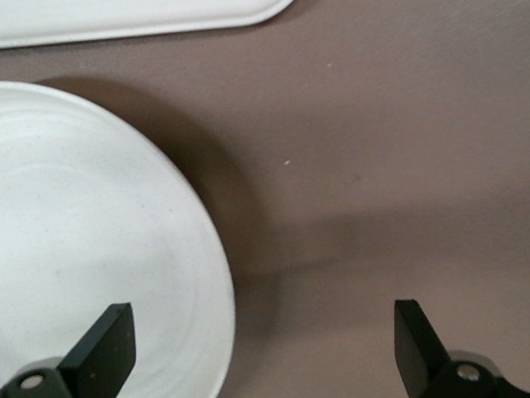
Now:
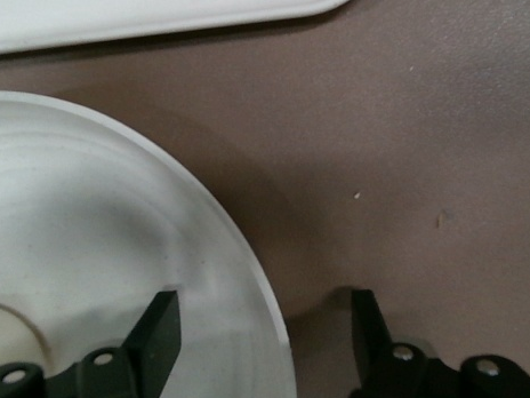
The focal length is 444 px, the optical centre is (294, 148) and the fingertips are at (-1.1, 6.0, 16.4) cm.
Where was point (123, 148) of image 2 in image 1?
[106, 125]
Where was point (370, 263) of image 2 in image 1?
[300, 216]
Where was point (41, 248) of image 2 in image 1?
[47, 198]
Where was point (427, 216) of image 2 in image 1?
[342, 178]
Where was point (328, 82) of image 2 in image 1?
[265, 74]
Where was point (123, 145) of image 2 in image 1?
[106, 123]
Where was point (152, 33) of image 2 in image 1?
[126, 35]
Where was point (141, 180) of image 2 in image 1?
[121, 148]
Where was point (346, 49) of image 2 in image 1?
[279, 48]
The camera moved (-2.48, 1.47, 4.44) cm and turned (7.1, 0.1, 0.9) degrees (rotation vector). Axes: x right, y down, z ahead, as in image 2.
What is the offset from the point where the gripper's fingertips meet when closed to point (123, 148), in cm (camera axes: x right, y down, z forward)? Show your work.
Same point in image 1: (106, 125)
Lens distortion: small
Without the rotation = (106, 125) rotated by (-7.1, -0.1, -0.9) degrees = (105, 183)
Parallax in y = 183 - 148 = 35 px
Pixels from centre = 183 - 148 = 35 px
Depth = (focal length × move down - pixels from centre × move ahead) / parallax = (444 × 1.47 - 35 × 4.44) / 35 = (652.68 - 155.4) / 35 = 497.28 / 35 = 14.2 cm
Right of the camera = (x - centre x) × depth / focal length = (123 - 294) × 14.2 / 444 = -5.5 cm
Down from the camera = (y - centre y) × depth / focal length = (148 - 148) × 14.2 / 444 = 0.0 cm
From the fingertips = (right, down, depth) - fingertips = (-5.5, 0.0, 14.2) - (-1.1, 6.0, 16.4) = (-4.4, -6.0, -2.2) cm
Between the fingers? no
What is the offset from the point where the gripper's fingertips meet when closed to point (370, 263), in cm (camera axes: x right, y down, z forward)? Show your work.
Same point in image 1: (300, 216)
Lens distortion: small
Without the rotation = (300, 216) rotated by (-7.1, -0.1, -0.9) degrees = (301, 274)
Parallax in x = 301 - 370 = -69 px
Pixels from centre = 301 - 294 = 7 px
Depth = (focal length × move right - pixels from centre × move ahead) / parallax = (444 × (-2.48) - 7 × 4.44) / (-69) = (-1101.12 - 31.08) / (-69) = -1132.2 / (-69) = 16.4 cm
Right of the camera = (x - centre x) × depth / focal length = (370 - 294) × 16.4 / 444 = 2.8 cm
Down from the camera = (y - centre y) × depth / focal length = (263 - 148) × 16.4 / 444 = 4.2 cm
From the fingertips = (right, down, depth) - fingertips = (2.8, 4.2, 16.4) - (-1.1, 6.0, 16.4) = (3.9, -1.8, 0.0) cm
Between the fingers? maybe
